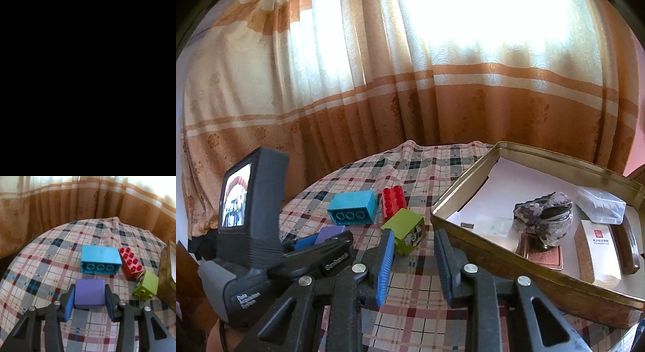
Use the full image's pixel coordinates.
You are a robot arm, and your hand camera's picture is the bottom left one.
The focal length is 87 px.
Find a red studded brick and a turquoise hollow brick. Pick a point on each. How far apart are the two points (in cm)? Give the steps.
Red studded brick: at (131, 262), depth: about 14.2 cm
Turquoise hollow brick: at (100, 260), depth: about 12.7 cm
Difference in the image plane: about 5.8 cm
Depth difference = 14.2 - 12.7 = 1.5 cm
Total distance = sqrt(difference in the image plane^2 + depth difference^2) = sqrt(5.8^2 + 1.5^2) = 6.0 cm
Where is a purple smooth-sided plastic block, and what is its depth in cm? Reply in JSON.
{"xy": [89, 293], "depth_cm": 10.3}
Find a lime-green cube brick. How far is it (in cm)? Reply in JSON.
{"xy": [146, 286], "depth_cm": 10.4}
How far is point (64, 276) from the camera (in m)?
0.136
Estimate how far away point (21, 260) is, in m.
0.137
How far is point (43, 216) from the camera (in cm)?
75.6
